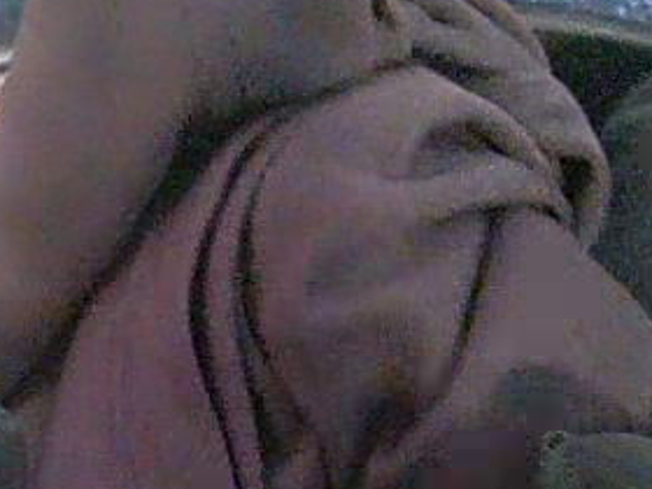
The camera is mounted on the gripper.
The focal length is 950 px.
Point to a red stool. Not in this picture.
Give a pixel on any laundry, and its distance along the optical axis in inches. (261, 380), 4.7 inches
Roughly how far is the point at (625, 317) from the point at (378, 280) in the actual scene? 1.2 inches.
